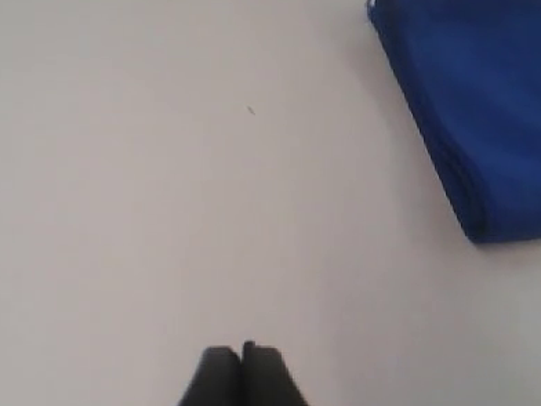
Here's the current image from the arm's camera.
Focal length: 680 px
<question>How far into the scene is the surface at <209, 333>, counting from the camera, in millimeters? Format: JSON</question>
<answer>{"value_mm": 300}</answer>
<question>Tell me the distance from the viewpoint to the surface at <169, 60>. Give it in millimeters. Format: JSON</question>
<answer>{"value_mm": 394}</answer>
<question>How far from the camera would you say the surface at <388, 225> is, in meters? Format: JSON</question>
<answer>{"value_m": 0.343}</answer>
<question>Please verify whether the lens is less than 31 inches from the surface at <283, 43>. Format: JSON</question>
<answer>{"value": true}</answer>
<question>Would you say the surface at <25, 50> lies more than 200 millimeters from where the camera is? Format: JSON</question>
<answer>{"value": true}</answer>
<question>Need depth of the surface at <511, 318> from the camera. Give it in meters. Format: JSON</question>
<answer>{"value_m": 0.320}</answer>
